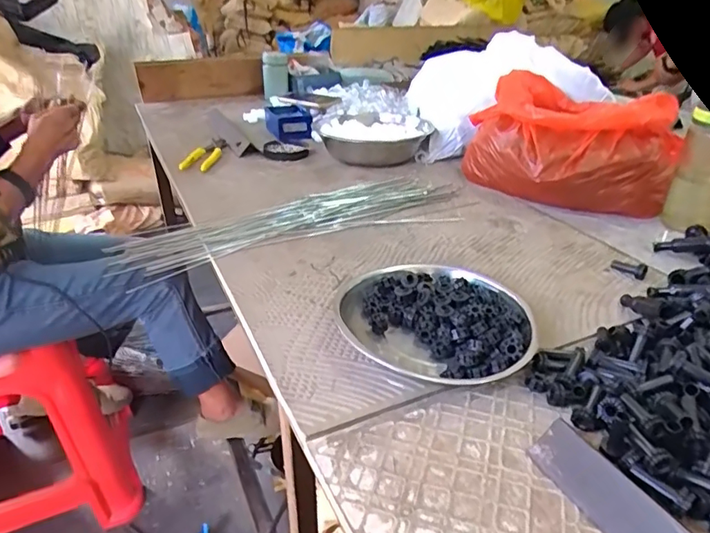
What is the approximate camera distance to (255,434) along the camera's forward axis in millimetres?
1231

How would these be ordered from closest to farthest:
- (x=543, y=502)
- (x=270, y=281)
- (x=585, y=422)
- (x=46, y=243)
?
(x=543, y=502) < (x=585, y=422) < (x=270, y=281) < (x=46, y=243)

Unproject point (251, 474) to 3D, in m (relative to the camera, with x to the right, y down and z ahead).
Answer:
(-0.228, 0.456, 1.131)

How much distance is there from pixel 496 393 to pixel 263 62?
1215 millimetres

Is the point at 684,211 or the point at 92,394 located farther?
the point at 92,394

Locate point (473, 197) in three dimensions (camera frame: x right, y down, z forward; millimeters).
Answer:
(186, -108, 811)

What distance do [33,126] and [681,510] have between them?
1.155 metres

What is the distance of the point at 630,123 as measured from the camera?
2.414 ft

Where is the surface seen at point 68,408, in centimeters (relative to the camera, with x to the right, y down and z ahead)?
(-60.5, 30.0, 109.1)

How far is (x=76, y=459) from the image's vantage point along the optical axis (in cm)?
112.4

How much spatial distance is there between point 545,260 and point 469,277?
0.138 m

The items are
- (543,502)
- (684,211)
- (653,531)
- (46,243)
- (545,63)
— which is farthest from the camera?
(46,243)

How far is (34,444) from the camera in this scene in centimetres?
151.3

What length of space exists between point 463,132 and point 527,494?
742 mm

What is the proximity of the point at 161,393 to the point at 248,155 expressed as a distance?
903 millimetres

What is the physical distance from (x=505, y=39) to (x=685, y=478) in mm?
991

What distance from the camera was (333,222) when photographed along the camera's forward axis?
2.351ft

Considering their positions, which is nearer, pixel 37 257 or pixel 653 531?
pixel 653 531

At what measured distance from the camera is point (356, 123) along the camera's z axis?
1042mm

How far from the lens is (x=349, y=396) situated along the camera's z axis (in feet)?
1.409

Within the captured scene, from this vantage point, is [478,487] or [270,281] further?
[270,281]

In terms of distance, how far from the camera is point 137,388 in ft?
4.906

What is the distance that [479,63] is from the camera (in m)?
1.125
